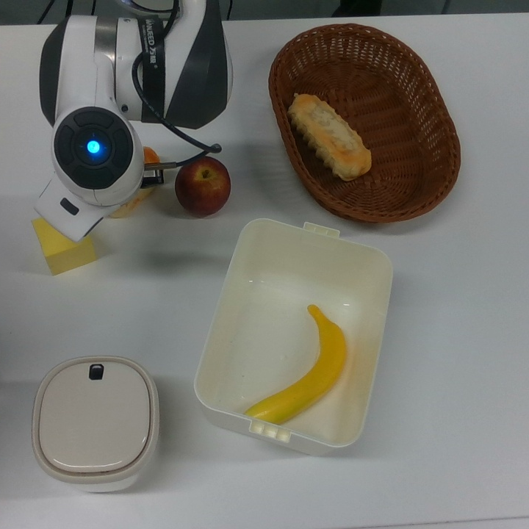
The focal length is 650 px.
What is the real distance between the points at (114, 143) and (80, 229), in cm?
17.4
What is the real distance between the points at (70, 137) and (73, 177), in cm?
3.5
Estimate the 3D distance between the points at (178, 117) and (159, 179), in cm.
20.5
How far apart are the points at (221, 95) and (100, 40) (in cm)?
12.3
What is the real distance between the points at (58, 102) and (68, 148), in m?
0.062
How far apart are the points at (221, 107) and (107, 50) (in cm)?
12.2
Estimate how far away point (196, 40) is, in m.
0.610
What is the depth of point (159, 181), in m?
0.836
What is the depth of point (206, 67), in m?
0.609
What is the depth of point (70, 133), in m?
0.567
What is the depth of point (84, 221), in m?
0.717
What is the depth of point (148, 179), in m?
0.845
